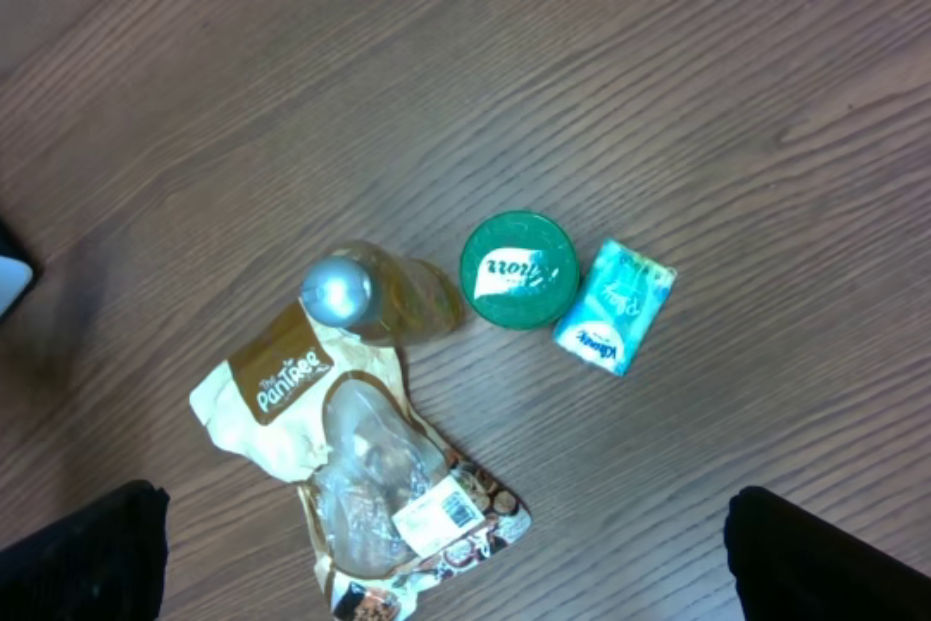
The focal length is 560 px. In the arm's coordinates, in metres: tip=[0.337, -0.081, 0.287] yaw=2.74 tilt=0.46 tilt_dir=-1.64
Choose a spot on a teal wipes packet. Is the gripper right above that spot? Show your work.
Teal wipes packet: at (600, 330)
Spot straight below the gripper: (530, 361)
Offset right in the picture ≈ 0.044 m
Offset up in the picture ≈ 0.023 m
Picture right, in the arm's axes = (cos(yaw), sin(yaw)) = (cos(2.74), sin(2.74)) = (-0.920, 0.391)
Picture up, in the arm's axes = (-sin(yaw), cos(yaw)) = (-0.391, -0.920)
Move = offset right · picture right + offset up · picture up = 0.044 · (-0.920, 0.391) + 0.023 · (-0.391, -0.920) = (-0.049, -0.004) m
New position = tip + move = (0.337, -0.081) + (-0.049, -0.004) = (0.288, -0.085) m
Distance to move = √((-0.049)² + (-0.004)²) = 0.049 m
Lined up (within 0.02 m)? 0.049 ≥ 0.02, so no
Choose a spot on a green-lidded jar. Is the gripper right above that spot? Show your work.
Green-lidded jar: at (521, 269)
Spot straight below the gripper: (530, 361)
Offset right in the picture ≈ -0.002 m
Offset up in the picture ≈ 0.057 m
Picture right, in the arm's axes = (cos(yaw), sin(yaw)) = (cos(2.74), sin(2.74)) = (-0.920, 0.391)
Picture up, in the arm's axes = (-sin(yaw), cos(yaw)) = (-0.391, -0.920)
Move = offset right · picture right + offset up · picture up = -0.002 · (-0.920, 0.391) + 0.057 · (-0.391, -0.920) = (-0.020, -0.053) m
New position = tip + move = (0.337, -0.081) + (-0.020, -0.053) = (0.317, -0.134) m
Distance to move = √((-0.020)² + (-0.053)²) = 0.057 m
Lined up (within 0.02 m)? 0.057 ≥ 0.02, so no
